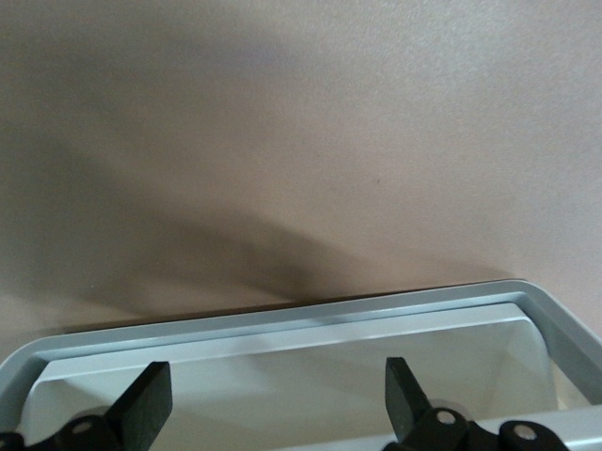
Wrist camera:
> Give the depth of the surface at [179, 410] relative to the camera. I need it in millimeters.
188
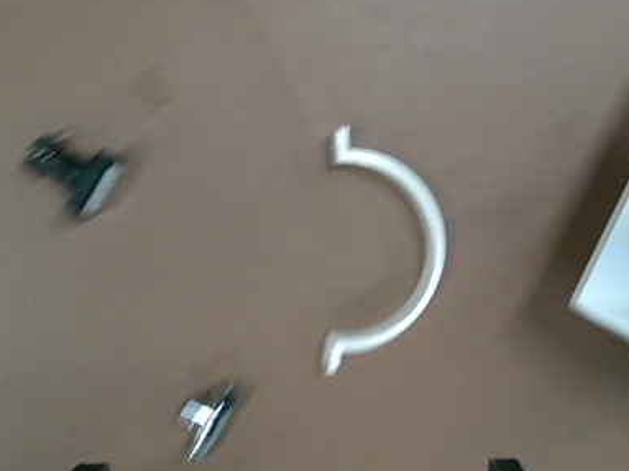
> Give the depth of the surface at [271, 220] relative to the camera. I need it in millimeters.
516
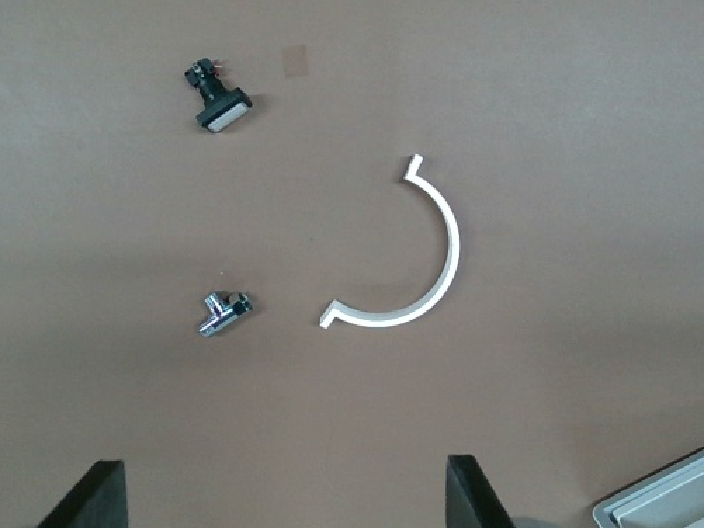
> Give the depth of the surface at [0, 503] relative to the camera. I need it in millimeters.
601
